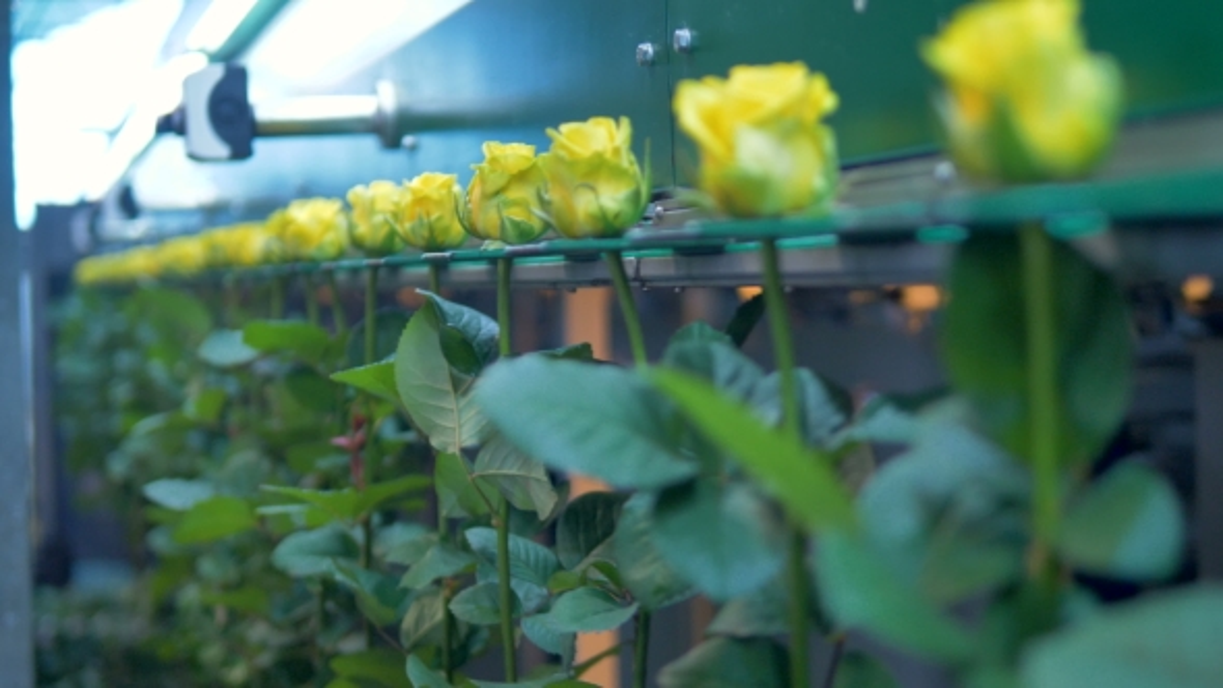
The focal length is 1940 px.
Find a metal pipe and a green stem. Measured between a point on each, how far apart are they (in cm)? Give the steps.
Metal pipe: pixel (336, 115), depth ≈ 179.6 cm
Green stem: pixel (1041, 386), depth ≈ 59.6 cm
Offset across the image ≈ 44.6 cm
Depth offset = 179.6 - 59.6 = 120.0 cm
Distance = sqrt(offset across the image^2 + depth offset^2) = sqrt(44.6^2 + 120.0^2) = 128.0 cm
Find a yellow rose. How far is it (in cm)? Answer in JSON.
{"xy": [761, 139], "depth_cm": 65.6}
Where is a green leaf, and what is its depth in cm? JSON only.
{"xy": [1006, 353], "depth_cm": 61.7}
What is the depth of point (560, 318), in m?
1.52
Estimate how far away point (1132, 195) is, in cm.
54.7
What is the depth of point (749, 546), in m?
0.66
